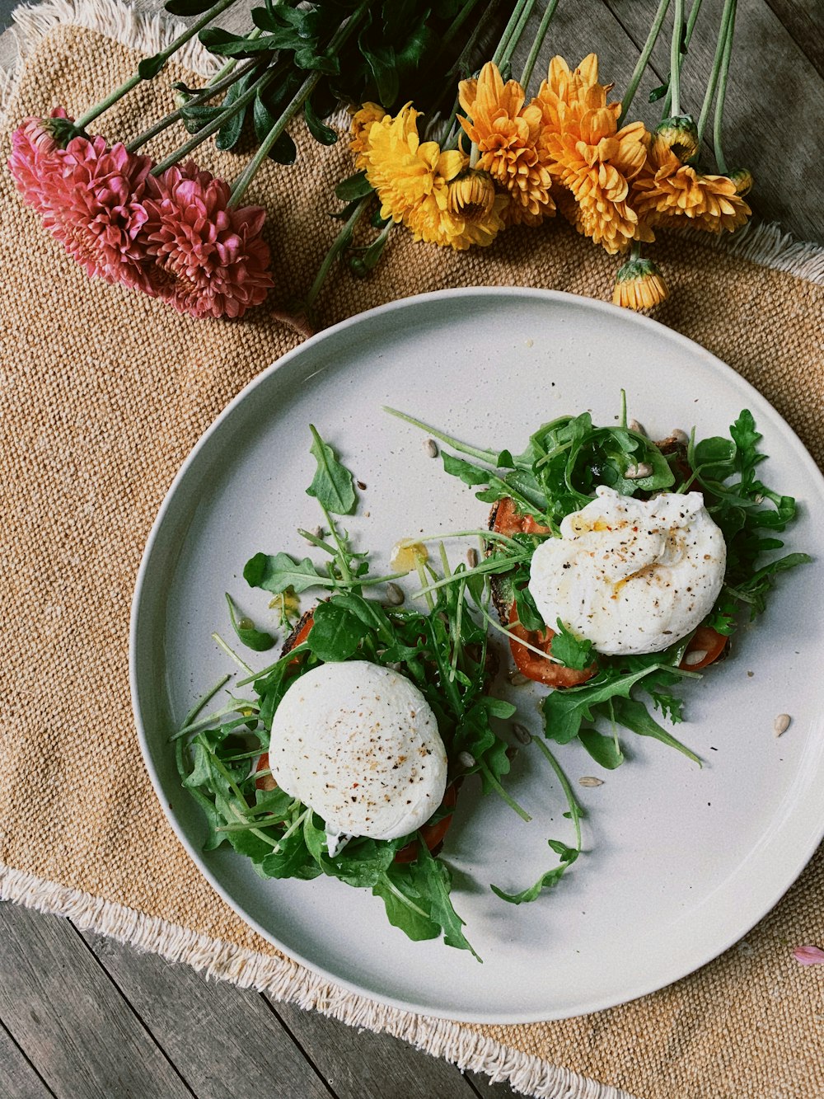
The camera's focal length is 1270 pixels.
Query: Find the depth of the sliced tomato near [540, 663].
Result: Estimated at 49.0 centimeters.
Query: camera to the pink chrysanthemum flower near [204, 245] distance pls
Result: About 46.0 centimeters from the camera.
Query: What is the Euclidean distance between the poached egg near [629, 570] and the sliced tomato near [540, 663]?
Result: ~5.6 centimeters
Query: Estimate, in the real 3D scene, the distance from the orange chrysanthemum flower near [592, 152] to the pink chrysanthemum flower near [204, 245].
Result: Around 14.1 centimeters.
Query: How far is the poached egg near [629, 570] from where the picture was taken?
Result: I'd say 45.9 centimeters.
Query: Looking at this photo, what's the depth of the orange chrysanthemum flower near [592, 152]?
Result: I'd say 43.8 centimeters.
Query: Looking at this photo, what's the depth of point [462, 552]?
Result: Estimated at 51.1 centimeters.
